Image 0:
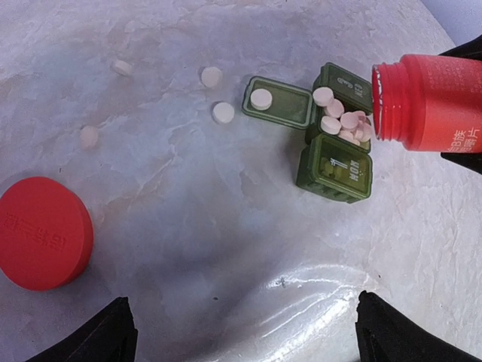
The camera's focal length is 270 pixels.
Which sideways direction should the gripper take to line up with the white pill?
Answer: right
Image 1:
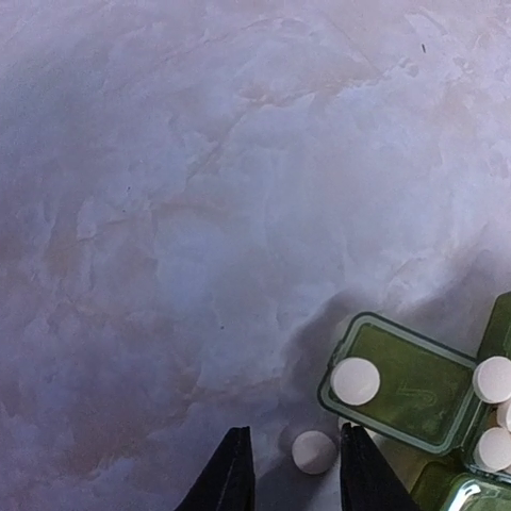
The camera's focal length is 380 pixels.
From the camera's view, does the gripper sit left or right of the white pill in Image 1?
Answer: left
